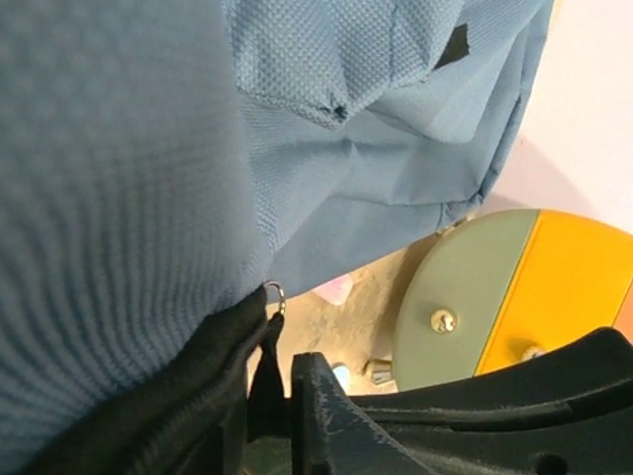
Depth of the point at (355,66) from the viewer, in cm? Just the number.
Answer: 12.7
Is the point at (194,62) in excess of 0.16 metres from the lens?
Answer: No.
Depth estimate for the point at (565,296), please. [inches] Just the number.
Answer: 17.9
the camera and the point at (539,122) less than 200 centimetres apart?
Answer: Yes.
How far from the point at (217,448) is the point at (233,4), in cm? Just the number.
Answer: 7.9
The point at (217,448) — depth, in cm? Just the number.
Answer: 8.1
